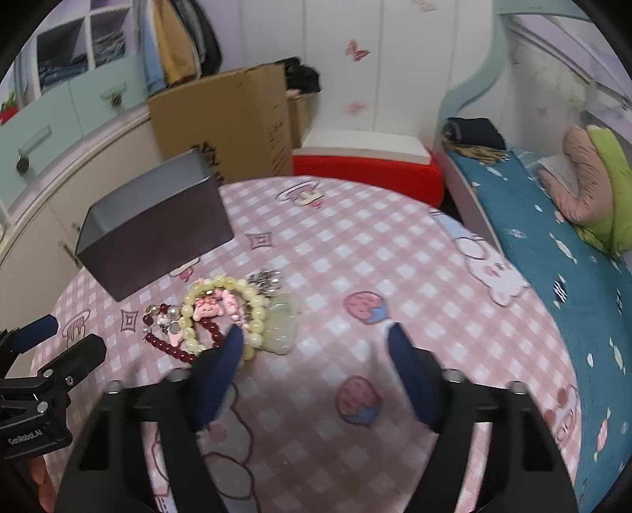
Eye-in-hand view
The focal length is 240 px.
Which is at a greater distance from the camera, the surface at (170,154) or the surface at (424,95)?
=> The surface at (424,95) is further.
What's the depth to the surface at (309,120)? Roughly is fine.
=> It's 120 centimetres away.
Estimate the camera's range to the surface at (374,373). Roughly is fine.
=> That's 14 centimetres.
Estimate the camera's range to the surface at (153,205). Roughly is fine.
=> I'd estimate 15 centimetres.
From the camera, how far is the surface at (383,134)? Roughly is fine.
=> 122 centimetres, roughly.
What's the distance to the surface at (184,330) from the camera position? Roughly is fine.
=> Depth: 14 centimetres.
